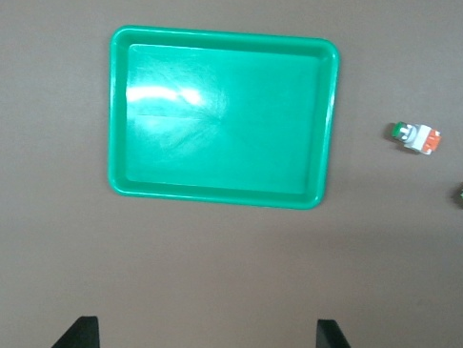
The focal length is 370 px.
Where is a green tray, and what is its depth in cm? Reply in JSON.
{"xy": [221, 115], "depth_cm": 57.9}
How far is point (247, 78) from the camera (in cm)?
56.7
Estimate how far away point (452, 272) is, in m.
0.62
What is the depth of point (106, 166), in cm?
59.6
